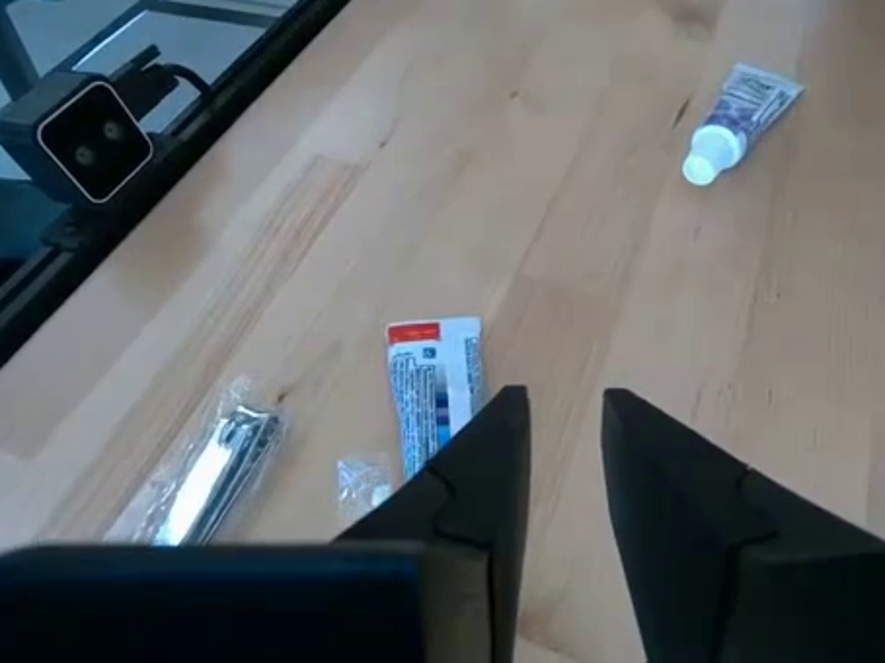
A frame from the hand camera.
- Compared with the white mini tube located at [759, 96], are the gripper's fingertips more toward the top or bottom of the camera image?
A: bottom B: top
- A: bottom
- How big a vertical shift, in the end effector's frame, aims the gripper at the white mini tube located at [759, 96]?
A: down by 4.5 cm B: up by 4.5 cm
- B: up by 4.5 cm
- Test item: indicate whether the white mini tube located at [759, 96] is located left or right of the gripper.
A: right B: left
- A: right
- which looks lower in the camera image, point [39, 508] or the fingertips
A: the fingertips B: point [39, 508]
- B: point [39, 508]
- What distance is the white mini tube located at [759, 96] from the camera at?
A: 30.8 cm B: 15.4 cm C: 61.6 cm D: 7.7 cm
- A: 30.8 cm
